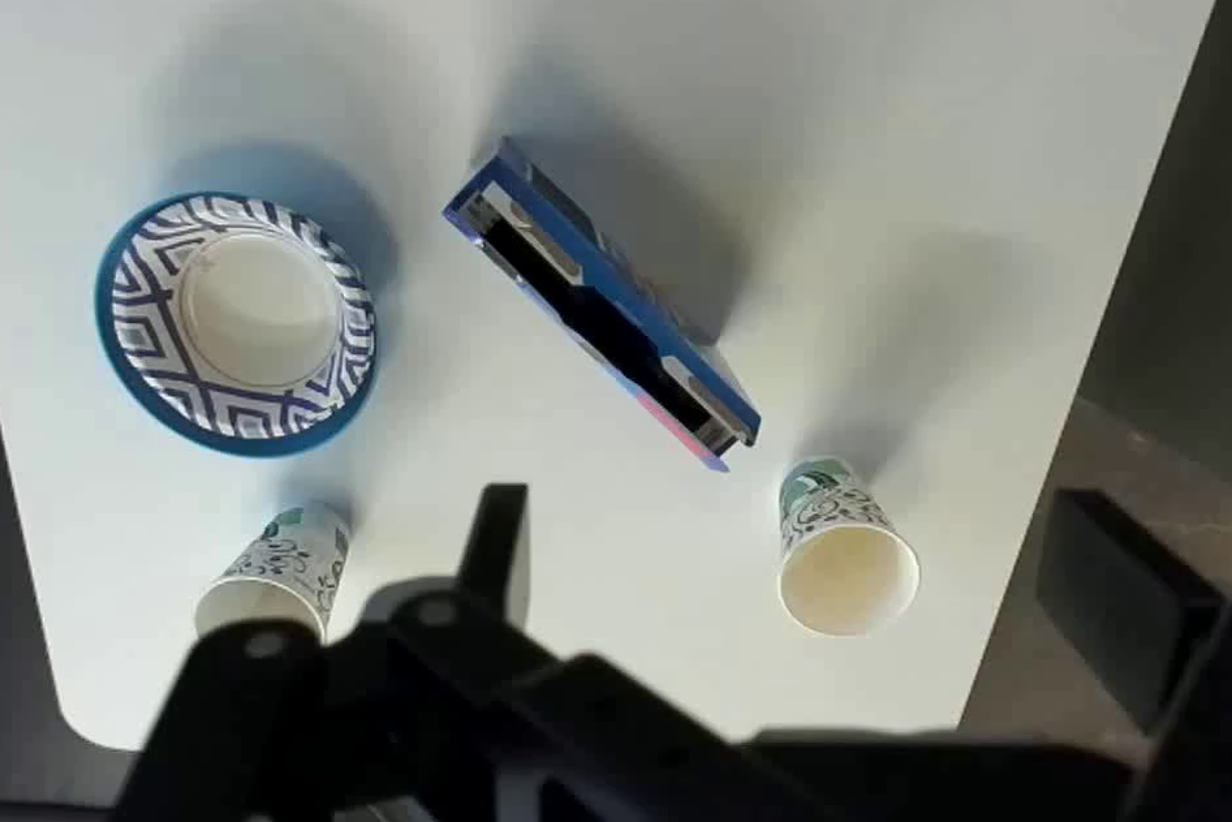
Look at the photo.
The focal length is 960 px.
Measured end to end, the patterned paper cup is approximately 12.0 cm.
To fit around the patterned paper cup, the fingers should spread 8.1 cm.
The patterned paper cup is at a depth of 60.8 cm.
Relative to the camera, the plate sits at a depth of 61.0 cm.
